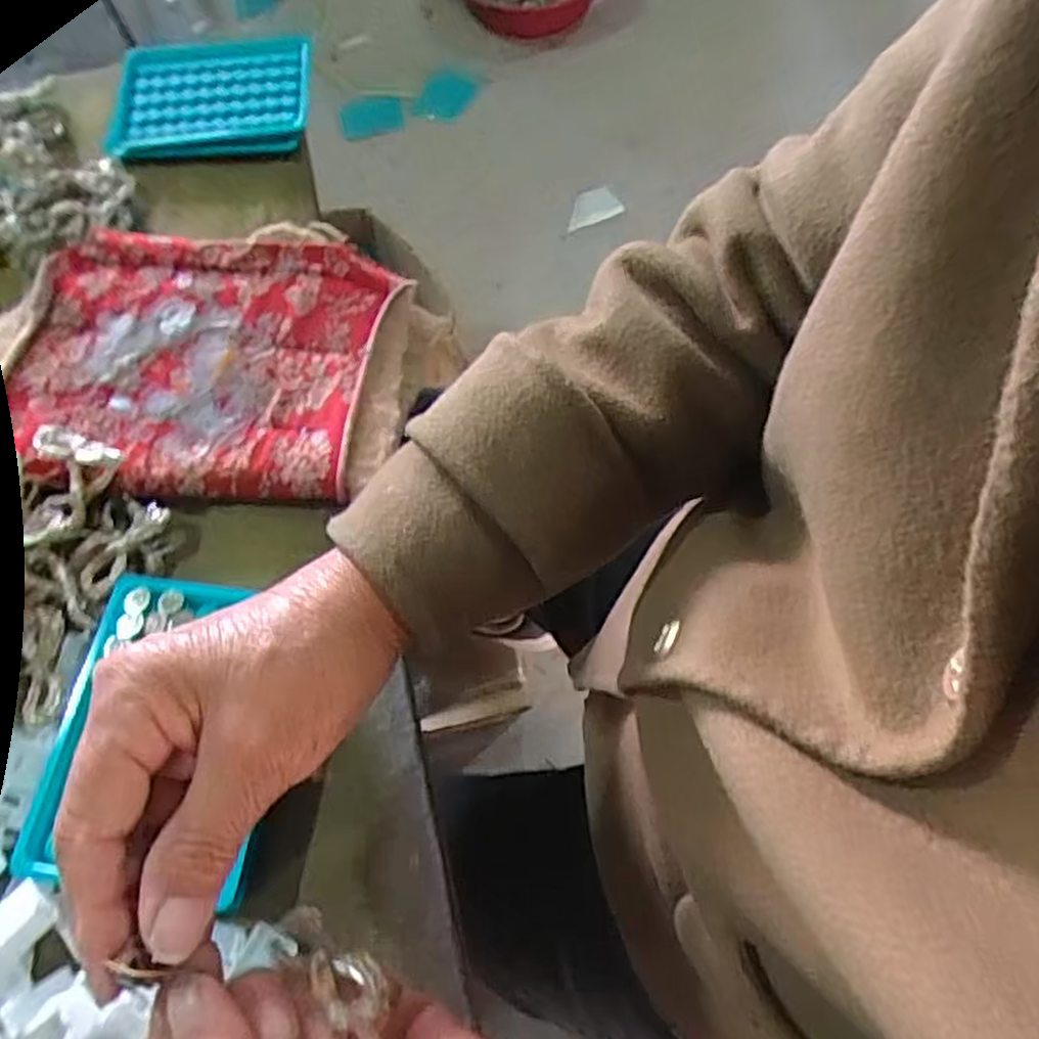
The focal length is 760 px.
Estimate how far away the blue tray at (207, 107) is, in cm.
51.4
